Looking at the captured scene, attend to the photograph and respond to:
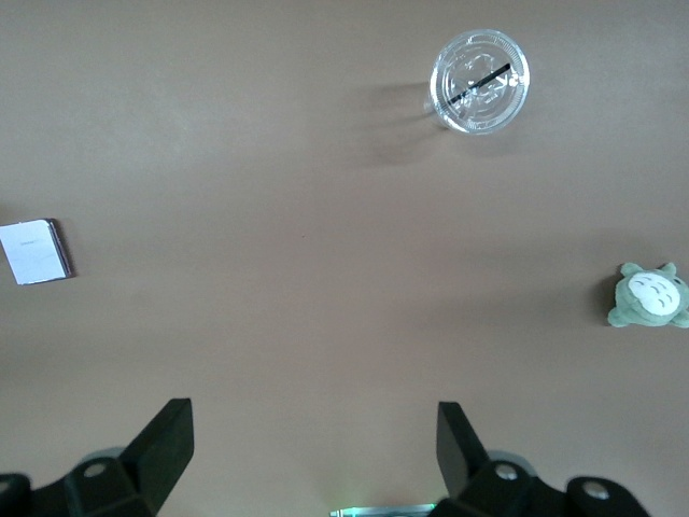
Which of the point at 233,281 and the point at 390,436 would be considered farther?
the point at 390,436

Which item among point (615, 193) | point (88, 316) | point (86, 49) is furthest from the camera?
point (88, 316)

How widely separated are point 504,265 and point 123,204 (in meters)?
0.547

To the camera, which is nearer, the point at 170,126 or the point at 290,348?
the point at 170,126

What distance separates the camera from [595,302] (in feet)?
2.005

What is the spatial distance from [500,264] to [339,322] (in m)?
0.248

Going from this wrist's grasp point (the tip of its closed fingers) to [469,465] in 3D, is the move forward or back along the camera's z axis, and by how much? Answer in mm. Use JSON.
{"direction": "back", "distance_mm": 51}

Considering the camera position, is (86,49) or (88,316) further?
(88,316)

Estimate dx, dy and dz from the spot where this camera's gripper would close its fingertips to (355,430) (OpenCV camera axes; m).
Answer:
(0.024, 0.210, 0.496)

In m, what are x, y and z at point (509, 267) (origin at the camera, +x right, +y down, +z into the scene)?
(0.234, 0.011, 0.600)

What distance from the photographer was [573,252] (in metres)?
0.594

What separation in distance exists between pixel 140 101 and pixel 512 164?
508mm

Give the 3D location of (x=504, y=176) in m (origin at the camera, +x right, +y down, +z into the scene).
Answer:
(0.216, -0.116, 0.571)

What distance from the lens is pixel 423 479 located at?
26.80 inches

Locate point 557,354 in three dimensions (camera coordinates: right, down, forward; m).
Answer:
(0.319, 0.144, 0.630)

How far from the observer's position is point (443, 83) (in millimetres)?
422

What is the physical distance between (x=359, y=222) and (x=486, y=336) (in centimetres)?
25.8

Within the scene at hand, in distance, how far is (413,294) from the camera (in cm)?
60.9

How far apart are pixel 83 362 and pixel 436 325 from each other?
1.773 feet

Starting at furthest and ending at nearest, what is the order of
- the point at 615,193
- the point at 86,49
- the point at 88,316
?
the point at 88,316
the point at 615,193
the point at 86,49

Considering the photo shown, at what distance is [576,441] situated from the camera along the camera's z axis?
2.178 feet

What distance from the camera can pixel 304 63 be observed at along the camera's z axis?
0.538 meters

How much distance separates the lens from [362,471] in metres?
0.677

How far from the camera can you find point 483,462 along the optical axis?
11.2cm

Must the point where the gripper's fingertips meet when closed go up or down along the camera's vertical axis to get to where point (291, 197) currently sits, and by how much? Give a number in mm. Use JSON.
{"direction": "up", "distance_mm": 146}

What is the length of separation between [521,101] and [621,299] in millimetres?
339

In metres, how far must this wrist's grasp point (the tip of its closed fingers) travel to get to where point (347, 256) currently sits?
0.437
